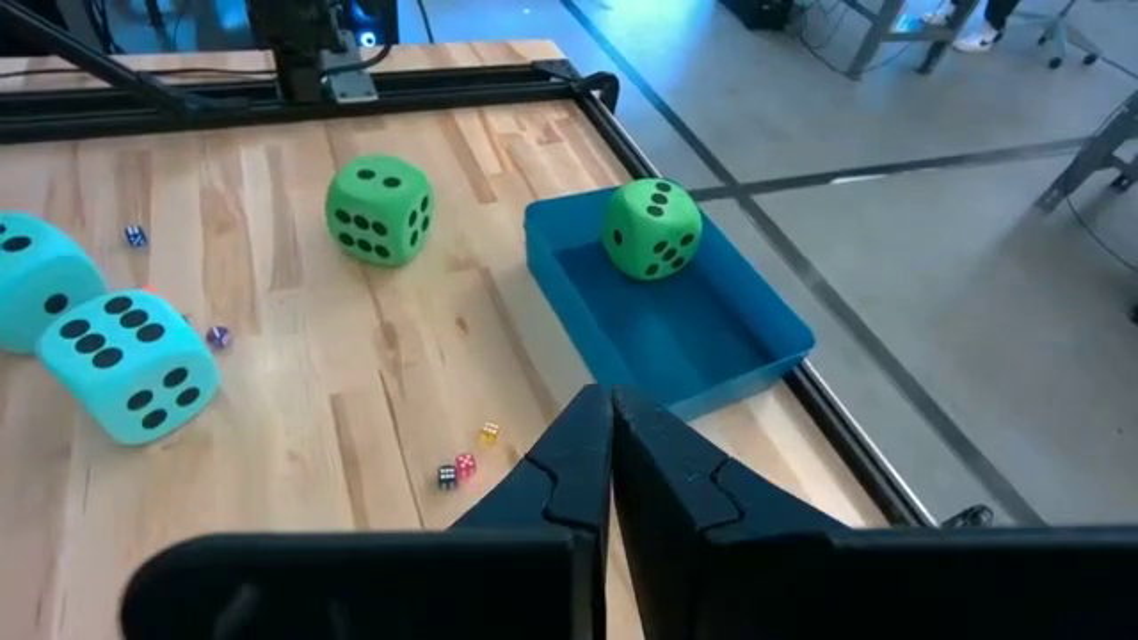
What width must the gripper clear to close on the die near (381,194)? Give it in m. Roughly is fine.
Around 0.10 m

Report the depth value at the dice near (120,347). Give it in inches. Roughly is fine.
Around 15 in

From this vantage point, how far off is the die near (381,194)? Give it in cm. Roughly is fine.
Around 54 cm

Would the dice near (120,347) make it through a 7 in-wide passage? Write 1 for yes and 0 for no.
1

